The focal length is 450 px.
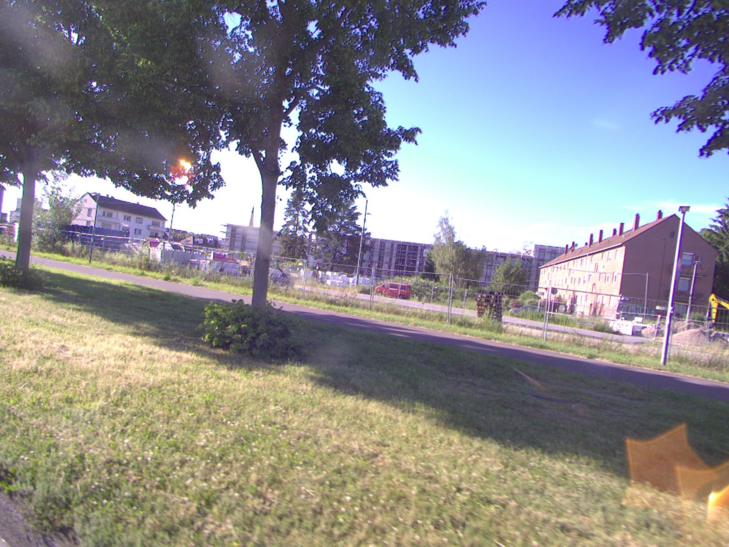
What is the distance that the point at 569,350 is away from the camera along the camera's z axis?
45.3 feet

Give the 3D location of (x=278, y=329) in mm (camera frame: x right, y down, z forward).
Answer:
(-1454, 907, 7527)

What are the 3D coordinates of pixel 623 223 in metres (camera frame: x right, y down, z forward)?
(36.86, -6.87, 65.26)

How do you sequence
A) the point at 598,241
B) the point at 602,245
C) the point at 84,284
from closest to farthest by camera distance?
the point at 84,284, the point at 602,245, the point at 598,241

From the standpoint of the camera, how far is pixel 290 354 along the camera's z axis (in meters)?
7.70

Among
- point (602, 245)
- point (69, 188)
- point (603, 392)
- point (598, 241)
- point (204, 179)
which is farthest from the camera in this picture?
point (598, 241)

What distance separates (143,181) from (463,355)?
12.2 m

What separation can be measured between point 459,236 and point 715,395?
61.3 metres

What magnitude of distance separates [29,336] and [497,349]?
35.2 feet

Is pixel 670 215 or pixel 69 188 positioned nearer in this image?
pixel 69 188

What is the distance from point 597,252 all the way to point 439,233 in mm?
22293

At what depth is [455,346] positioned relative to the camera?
1160cm

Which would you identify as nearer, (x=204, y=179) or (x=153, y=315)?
(x=204, y=179)

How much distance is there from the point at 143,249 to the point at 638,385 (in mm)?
26554

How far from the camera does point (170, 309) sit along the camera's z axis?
40.2 feet

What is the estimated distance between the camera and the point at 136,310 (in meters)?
11.4

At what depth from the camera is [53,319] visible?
7691 mm

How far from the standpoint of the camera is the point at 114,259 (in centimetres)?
2927

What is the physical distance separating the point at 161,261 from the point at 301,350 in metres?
24.6

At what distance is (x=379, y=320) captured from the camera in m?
16.9

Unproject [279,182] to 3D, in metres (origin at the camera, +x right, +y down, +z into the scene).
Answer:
(-1.77, -1.83, 9.40)

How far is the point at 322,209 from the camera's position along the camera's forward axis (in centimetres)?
1003

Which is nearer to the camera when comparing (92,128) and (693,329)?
(92,128)
